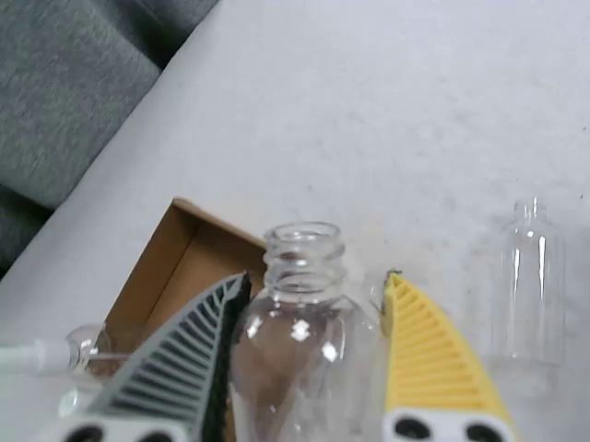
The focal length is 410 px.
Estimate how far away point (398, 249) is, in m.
0.331
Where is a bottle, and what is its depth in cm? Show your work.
Location: (527, 324)
Opposite edges: (526, 361), (532, 198)
Size in pixels = √((532 - 526)² + (361 - 198)²) = 163 px
Real size ≈ 11.9 cm
Distance from the camera = focal length · real size / size in pixels = 410 · 11.9 / 163 = 29.9 cm
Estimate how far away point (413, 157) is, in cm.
35.0
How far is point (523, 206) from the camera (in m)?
0.317
